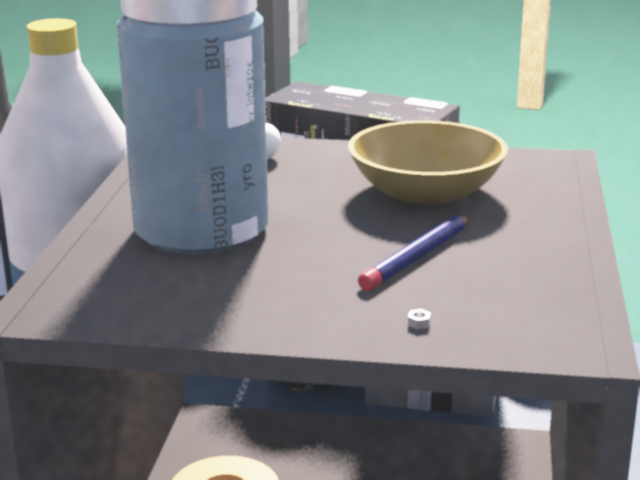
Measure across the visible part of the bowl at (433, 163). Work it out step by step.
Real size ≈ 8.2 cm
Edge pixels: (355, 163), (501, 163)
Apparent size = 501 − 355 = 146 px
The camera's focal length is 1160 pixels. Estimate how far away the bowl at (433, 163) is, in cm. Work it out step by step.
Depth = focal length × real size ÷ apparent size = 1160 × 8.2 ÷ 146 = 65.2 cm
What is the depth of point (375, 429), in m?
0.845
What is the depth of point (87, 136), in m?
0.732
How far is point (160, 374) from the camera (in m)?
0.809
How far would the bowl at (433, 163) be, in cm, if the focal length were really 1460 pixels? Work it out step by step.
Depth = focal length × real size ÷ apparent size = 1460 × 8.2 ÷ 146 = 82.0 cm
